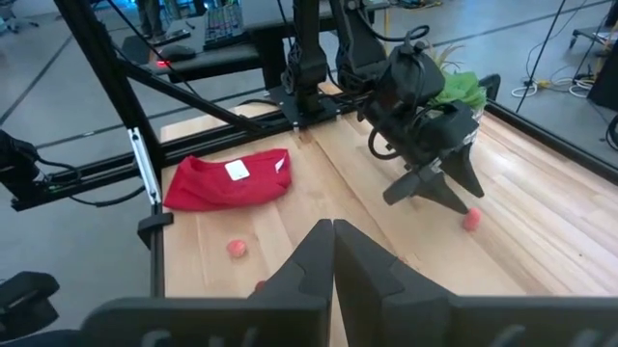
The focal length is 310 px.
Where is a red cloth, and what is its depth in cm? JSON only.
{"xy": [205, 191], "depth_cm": 54.1}
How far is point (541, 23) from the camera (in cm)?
328.9
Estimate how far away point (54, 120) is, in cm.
274.4
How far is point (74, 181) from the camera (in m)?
0.64
